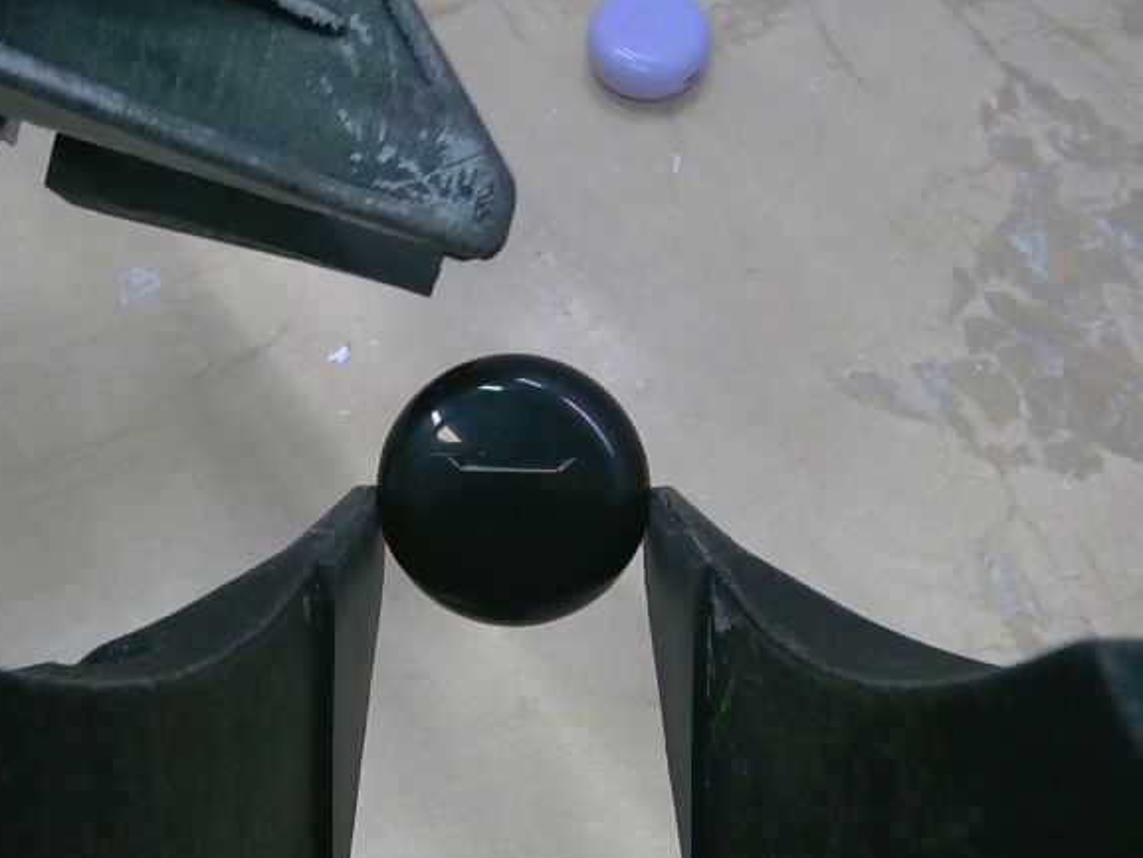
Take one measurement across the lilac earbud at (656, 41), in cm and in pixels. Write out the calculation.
Physical size: about 4.7 cm
Opposite edges: (589, 41), (710, 41)
Size in the image = 710 - 589 = 121 px
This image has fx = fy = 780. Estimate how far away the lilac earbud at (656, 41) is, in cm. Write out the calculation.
Depth = focal length * physical size / size in the image = 780 * 4.7 / 121 = 30.3 cm
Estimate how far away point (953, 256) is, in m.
0.295
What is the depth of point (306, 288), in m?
0.294
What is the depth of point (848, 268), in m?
0.294
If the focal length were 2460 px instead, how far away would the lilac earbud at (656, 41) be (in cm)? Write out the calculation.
Depth = focal length * physical size / size in the image = 2460 * 4.7 / 121 = 95.6 cm
